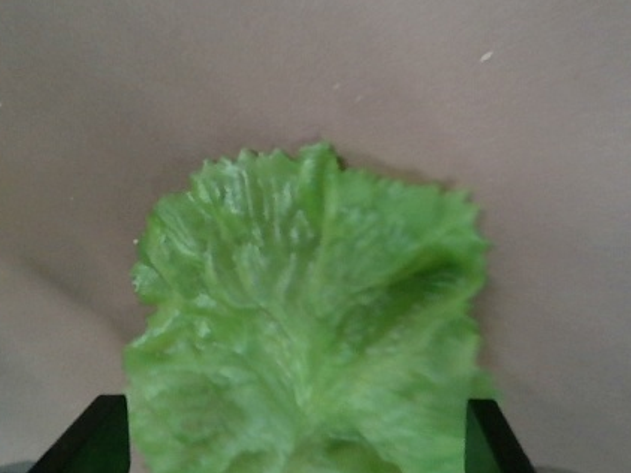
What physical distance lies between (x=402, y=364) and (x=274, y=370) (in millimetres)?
38

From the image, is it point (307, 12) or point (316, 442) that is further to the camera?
point (316, 442)

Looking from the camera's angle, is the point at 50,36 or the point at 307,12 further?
the point at 50,36

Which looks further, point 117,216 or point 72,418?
point 72,418

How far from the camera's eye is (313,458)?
0.596 feet

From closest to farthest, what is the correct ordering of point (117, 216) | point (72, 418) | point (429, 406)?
point (429, 406) < point (117, 216) < point (72, 418)

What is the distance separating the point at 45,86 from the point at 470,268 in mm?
141

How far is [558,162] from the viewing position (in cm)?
15.2

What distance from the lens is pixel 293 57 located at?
0.16 m

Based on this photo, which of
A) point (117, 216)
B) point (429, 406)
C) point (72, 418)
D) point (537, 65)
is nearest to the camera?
point (537, 65)

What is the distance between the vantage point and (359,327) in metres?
0.17

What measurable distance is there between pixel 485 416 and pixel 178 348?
93 millimetres

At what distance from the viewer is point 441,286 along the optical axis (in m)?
0.16

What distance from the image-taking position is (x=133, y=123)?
0.585ft

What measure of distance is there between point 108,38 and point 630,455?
0.20 meters

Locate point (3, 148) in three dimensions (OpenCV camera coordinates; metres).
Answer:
(-0.102, -0.029, 0.192)

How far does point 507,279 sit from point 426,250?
0.03 meters

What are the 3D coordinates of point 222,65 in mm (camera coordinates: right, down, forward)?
(-27, -50, 166)

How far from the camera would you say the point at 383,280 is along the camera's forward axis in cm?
16.1

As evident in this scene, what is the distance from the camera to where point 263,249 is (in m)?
0.17

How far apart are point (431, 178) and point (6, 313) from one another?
15.9 cm

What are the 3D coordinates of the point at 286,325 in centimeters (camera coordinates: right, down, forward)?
(-0.8, 2.6, 17.1)

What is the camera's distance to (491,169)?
157 millimetres
